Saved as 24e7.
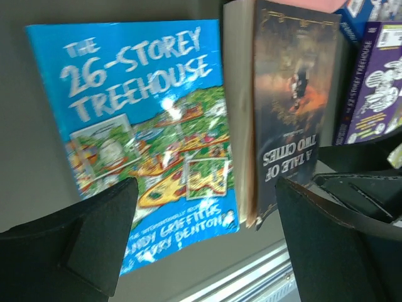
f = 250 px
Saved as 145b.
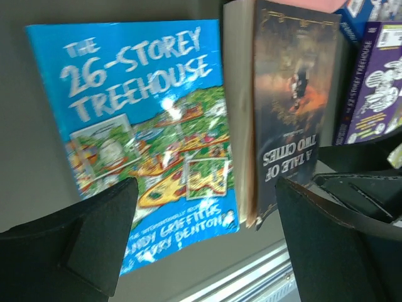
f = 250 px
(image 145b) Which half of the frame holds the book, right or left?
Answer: left
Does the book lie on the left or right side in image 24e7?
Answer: left
